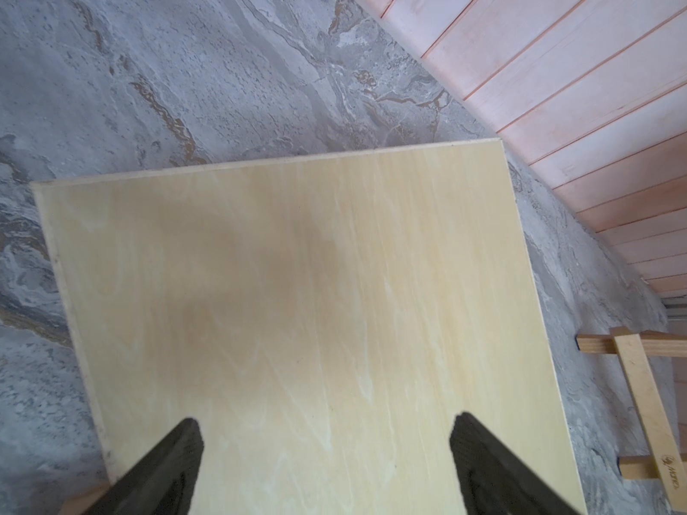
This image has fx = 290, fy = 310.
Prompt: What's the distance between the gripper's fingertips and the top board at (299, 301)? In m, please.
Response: Around 0.07 m to the top board.

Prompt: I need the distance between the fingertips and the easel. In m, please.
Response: Something like 0.45 m.

